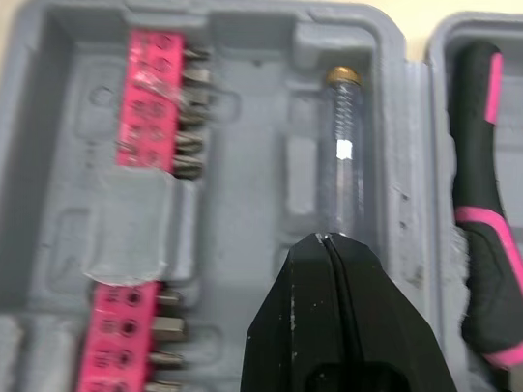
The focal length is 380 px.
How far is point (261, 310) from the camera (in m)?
0.069
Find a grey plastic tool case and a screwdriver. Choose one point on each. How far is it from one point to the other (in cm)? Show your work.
Grey plastic tool case: pixel (274, 48), depth ≈ 12.7 cm
Screwdriver: pixel (504, 323), depth ≈ 10.0 cm
Difference across the image ≈ 10.6 cm
Depth difference = 12.7 − 10.0 = 2.7 cm
Straight-line distance = √(difference across the image² + depth difference²) = √(10.6² + 2.7²) = 10.9 cm
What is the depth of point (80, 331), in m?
0.098
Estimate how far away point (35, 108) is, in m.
0.111
